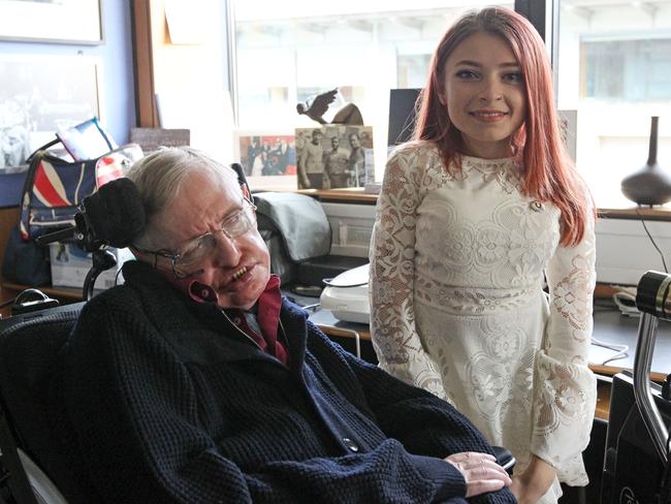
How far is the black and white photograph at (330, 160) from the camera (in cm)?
312.5
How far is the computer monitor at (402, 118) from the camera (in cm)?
291.4
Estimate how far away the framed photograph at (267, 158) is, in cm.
341.6
